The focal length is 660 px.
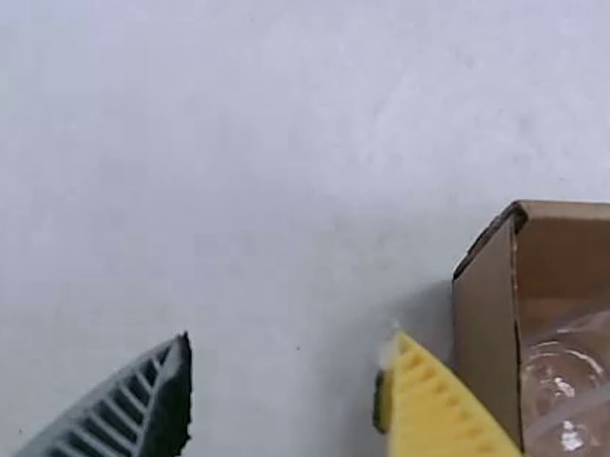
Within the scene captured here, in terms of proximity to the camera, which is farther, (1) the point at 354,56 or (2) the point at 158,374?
(1) the point at 354,56

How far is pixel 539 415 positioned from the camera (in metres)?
0.195

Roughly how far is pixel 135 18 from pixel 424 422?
0.575ft

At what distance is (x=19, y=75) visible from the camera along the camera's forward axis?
8.53 inches

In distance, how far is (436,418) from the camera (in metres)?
0.115

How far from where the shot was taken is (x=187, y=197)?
0.210m

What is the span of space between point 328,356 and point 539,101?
114 millimetres

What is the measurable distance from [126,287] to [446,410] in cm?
11.3

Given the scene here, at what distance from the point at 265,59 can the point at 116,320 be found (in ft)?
0.335

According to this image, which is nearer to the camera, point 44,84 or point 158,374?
point 158,374

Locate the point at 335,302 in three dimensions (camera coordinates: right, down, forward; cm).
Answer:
(0.9, 2.2, 20.4)

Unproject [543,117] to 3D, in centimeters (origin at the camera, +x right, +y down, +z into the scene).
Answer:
(7.9, -3.7, 23.5)

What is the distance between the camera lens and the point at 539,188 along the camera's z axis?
0.226m

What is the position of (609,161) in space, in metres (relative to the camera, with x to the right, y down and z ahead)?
(0.099, -0.022, 0.233)

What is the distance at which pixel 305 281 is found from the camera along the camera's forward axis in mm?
205

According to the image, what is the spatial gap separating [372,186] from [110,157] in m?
0.085

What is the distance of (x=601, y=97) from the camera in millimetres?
240

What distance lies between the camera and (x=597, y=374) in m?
0.199

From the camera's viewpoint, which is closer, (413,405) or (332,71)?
(413,405)

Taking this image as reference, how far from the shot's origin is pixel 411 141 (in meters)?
0.226

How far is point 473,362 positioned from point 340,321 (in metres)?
0.041
